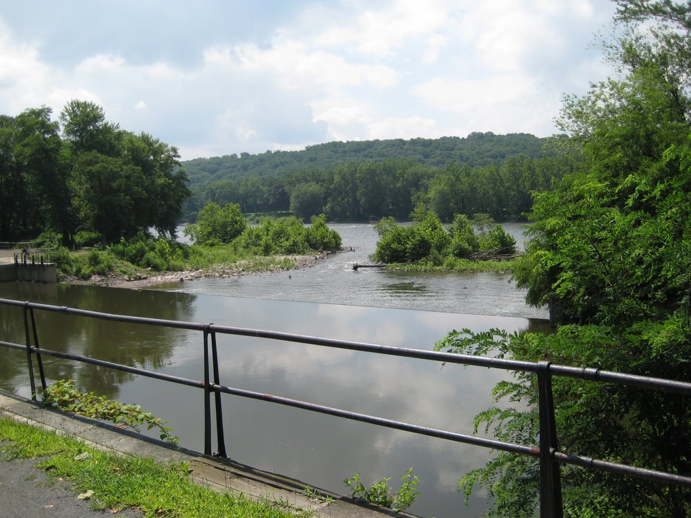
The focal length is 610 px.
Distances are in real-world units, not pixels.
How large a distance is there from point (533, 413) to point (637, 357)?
0.80m

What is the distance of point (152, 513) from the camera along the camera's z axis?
3.19 m

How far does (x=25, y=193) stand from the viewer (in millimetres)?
51344

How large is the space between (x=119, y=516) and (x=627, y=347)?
129 inches

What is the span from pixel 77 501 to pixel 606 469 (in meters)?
2.78

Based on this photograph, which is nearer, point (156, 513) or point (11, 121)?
point (156, 513)

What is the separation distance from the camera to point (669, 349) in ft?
12.0

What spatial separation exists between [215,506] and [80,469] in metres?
1.07

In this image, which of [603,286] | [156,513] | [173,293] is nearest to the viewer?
[156,513]

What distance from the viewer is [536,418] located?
13.6 feet

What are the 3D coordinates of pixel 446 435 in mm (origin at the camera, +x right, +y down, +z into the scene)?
(516, 902, 3111)

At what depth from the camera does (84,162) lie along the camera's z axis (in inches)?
1598

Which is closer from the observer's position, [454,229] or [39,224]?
[454,229]

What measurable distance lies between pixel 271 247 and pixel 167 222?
526 inches

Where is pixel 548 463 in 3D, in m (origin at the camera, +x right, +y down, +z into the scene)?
(0.93, 0.94, 2.79)

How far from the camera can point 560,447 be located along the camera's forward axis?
13.0 feet

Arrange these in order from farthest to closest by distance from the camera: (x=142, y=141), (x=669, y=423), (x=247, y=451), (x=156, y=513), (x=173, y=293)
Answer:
(x=142, y=141) → (x=173, y=293) → (x=247, y=451) → (x=669, y=423) → (x=156, y=513)

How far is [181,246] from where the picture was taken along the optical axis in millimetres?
40562

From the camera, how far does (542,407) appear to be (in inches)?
110

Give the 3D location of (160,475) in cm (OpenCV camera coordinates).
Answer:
(-110, 129, 363)

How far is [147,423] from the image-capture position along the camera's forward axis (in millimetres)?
6949

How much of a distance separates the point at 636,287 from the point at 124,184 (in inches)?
1603

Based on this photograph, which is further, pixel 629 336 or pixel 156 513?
pixel 629 336
